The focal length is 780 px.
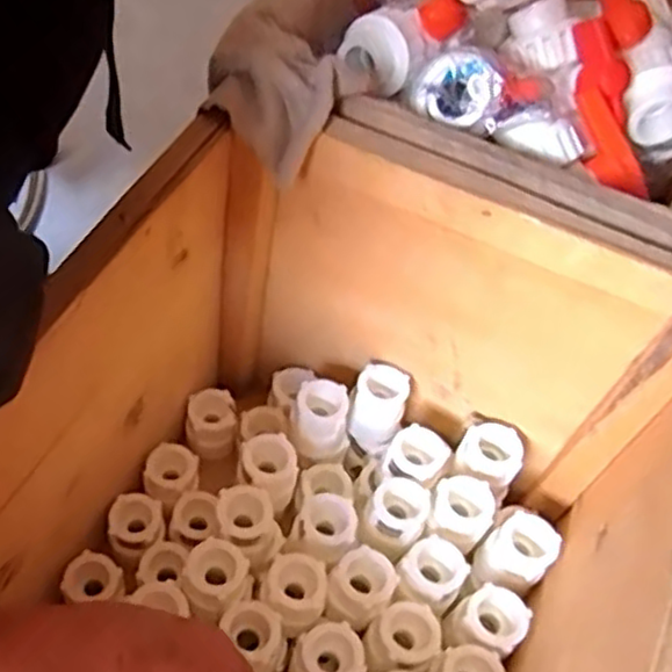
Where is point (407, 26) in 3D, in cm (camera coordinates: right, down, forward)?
(4.1, -19.4, 54.0)

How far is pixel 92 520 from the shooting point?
0.494 meters

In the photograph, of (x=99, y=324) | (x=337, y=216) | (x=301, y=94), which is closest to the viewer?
(x=99, y=324)

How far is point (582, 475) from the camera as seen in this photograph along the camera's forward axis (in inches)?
20.57

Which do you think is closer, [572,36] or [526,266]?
[526,266]

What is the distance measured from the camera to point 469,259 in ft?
1.560

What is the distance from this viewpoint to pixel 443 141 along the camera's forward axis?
18.22 inches

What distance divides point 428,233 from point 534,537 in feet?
0.662

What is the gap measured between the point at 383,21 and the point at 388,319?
0.187m

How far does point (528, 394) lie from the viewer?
0.537 m

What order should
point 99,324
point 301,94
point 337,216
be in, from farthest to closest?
point 337,216
point 301,94
point 99,324

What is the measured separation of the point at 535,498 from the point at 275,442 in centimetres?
18.9

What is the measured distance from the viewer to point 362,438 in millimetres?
577

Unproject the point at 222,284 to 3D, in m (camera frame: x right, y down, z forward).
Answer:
(-0.079, -0.033, 0.529)

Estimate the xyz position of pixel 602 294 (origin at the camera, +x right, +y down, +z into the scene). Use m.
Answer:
(0.138, -0.019, 0.452)

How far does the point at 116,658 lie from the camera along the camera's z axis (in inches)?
11.18

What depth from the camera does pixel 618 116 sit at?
52.4 centimetres

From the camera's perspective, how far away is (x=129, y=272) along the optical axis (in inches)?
15.70

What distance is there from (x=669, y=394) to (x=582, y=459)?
9.1 cm

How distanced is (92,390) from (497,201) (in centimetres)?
24.0

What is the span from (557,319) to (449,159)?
0.366 ft

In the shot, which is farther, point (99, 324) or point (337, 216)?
point (337, 216)

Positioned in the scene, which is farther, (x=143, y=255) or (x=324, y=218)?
(x=324, y=218)
